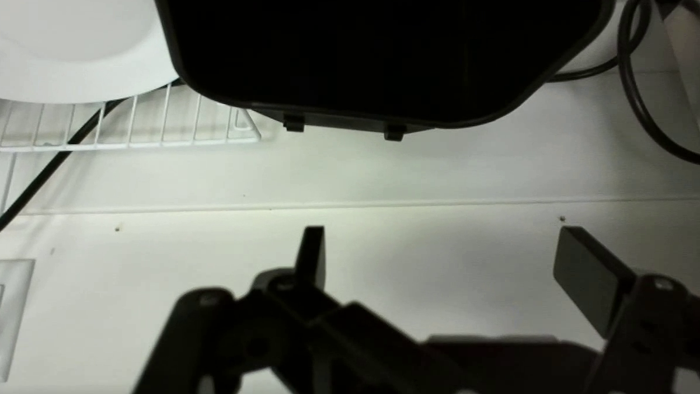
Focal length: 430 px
camera depth of point (134, 74) = 43.8 cm
which farther point (648, 126) or point (171, 87) = point (171, 87)
point (129, 253) camera range = 45.4 cm
real distance point (212, 143) to point (648, 126) = 39.8 cm
distance from camera to point (434, 358) = 7.9 cm
point (664, 292)/point (212, 143) farther from lens = point (212, 143)
